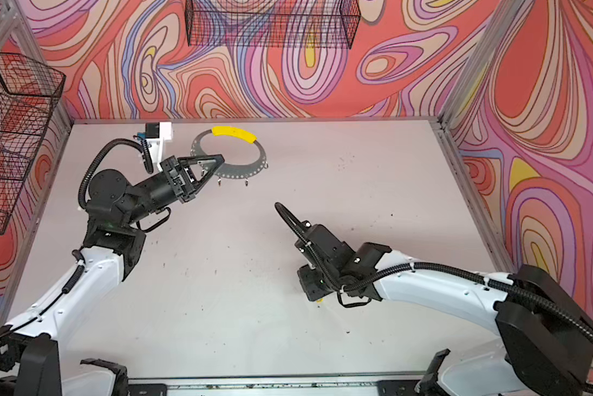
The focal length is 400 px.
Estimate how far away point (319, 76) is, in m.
1.173
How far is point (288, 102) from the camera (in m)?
1.244
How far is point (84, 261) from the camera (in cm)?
56.2
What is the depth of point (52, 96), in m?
0.825
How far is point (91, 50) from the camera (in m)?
1.089
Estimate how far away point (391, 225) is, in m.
1.019
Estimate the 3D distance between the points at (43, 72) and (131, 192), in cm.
44.3
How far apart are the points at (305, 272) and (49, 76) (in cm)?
69.2
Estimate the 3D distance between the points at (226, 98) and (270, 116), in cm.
15.9
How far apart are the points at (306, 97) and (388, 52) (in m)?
0.264
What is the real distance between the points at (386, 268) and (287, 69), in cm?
71.2
